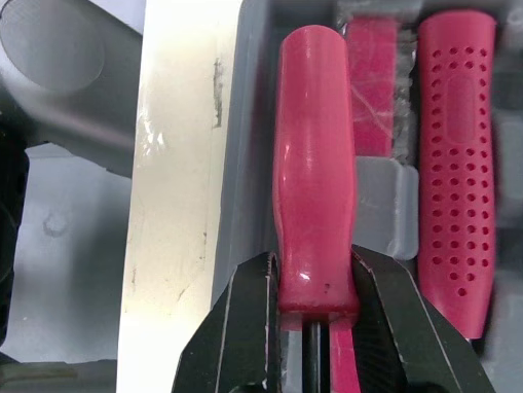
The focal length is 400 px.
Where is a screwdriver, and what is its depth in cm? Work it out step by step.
Location: (314, 179)
Edges: (280, 256), (350, 255)
Size in the image = √((350 − 280)² + (256 − 255)²) = 70 px
True size ≈ 1.5 cm
Distance from the camera = focal length × true size / size in the image = 400 × 1.5 / 70 = 8.6 cm
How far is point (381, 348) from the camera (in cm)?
6.7
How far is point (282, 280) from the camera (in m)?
0.09
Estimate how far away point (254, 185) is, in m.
0.12
